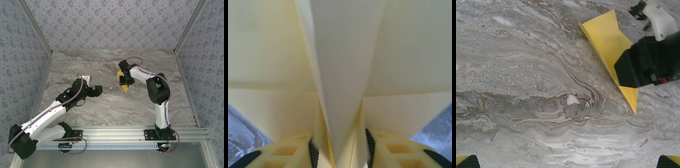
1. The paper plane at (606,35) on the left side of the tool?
no
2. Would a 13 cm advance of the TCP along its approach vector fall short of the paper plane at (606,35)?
yes
